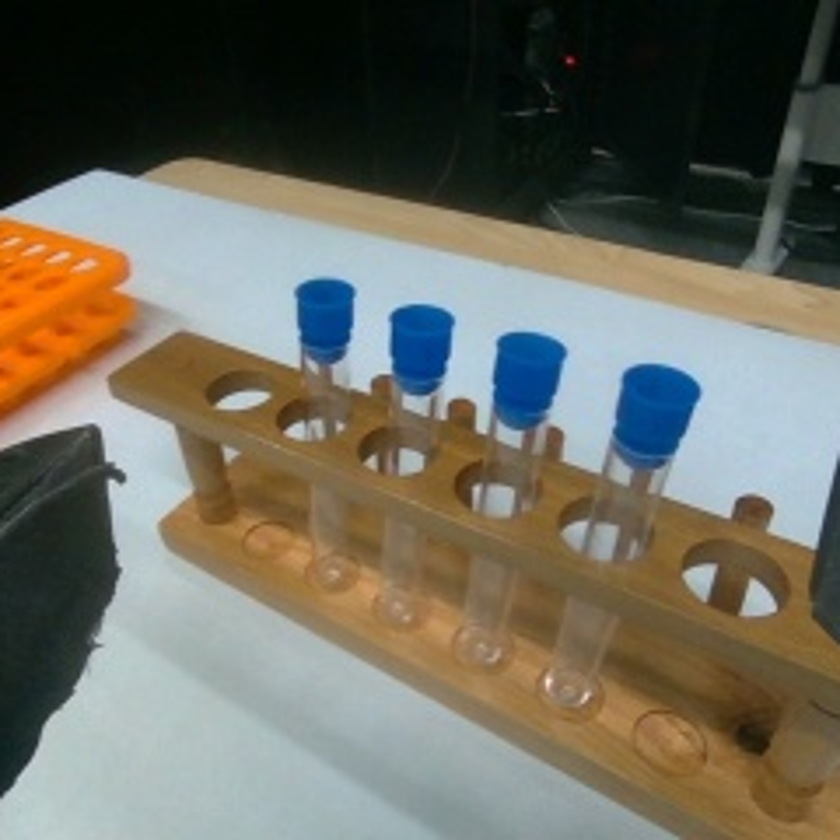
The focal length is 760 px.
The blue cap @ (530, 355): how wide, in inches? Answer: Somewhere near 0.6 in.
What's the span of the blue cap @ (530, 355) along its longest direction, in inches? Answer: I'd put the blue cap @ (530, 355) at 0.9 in.
Which is nearest the camera out of the blue cap @ (530, 355) and the wooden tube rack @ (712, 687)? Answer: Pretty sure it's the blue cap.
